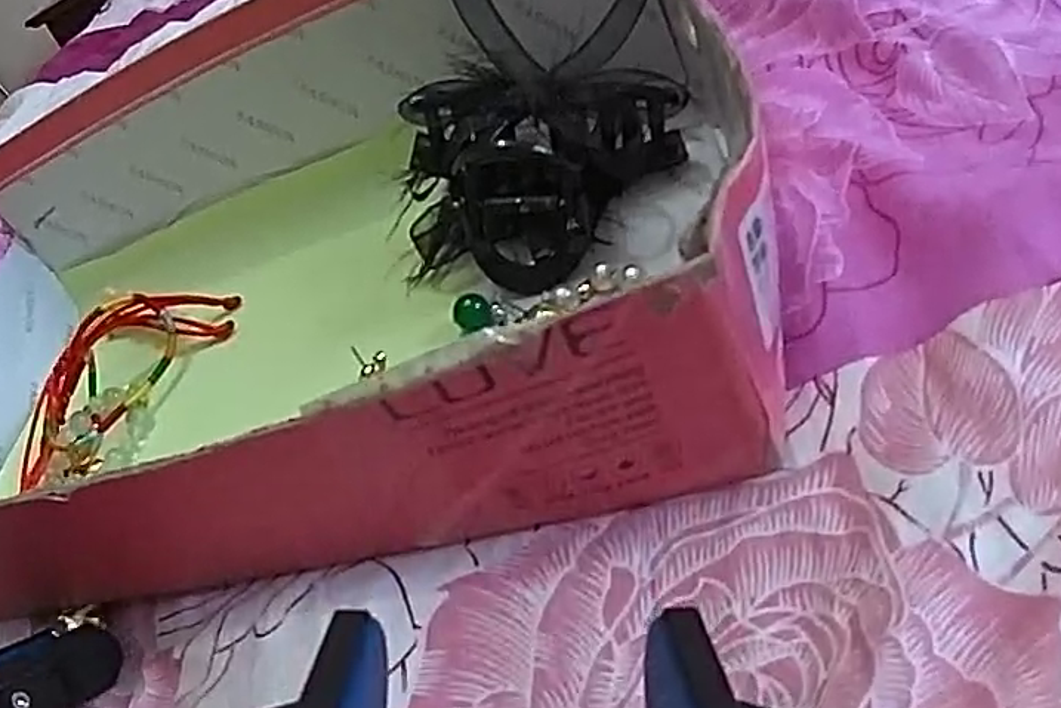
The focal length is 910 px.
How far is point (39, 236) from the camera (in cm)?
33.5
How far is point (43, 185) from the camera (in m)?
0.315
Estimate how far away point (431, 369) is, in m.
0.153
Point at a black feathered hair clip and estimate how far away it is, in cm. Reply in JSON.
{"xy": [520, 163], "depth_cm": 22.7}
